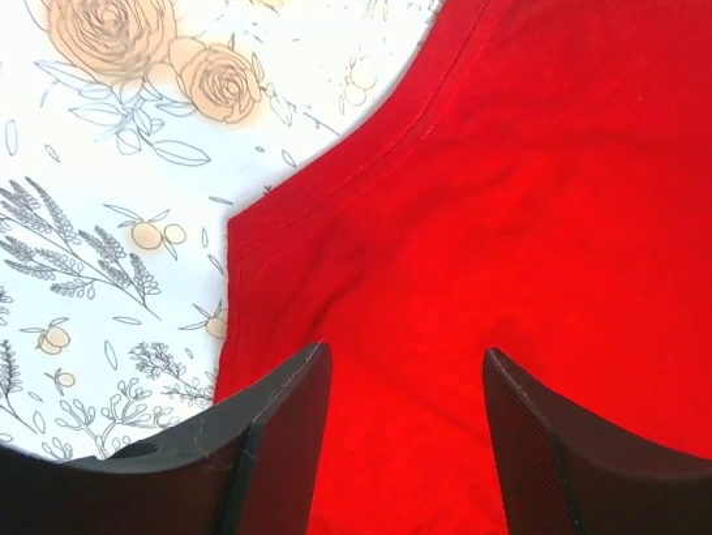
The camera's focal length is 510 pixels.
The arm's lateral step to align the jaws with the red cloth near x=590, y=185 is 8.0cm right.
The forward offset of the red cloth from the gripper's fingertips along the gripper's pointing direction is 9.6cm.
